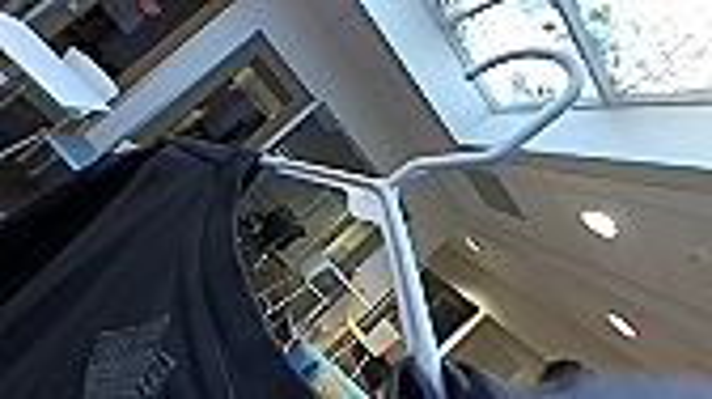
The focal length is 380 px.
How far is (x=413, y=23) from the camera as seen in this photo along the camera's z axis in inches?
129.22

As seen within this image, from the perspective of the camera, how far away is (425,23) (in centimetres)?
330.3

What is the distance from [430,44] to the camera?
3.323 meters

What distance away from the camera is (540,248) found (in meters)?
3.280

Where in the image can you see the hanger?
(400, 239)

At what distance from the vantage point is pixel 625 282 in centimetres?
271.4

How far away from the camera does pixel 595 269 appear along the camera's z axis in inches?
113.83
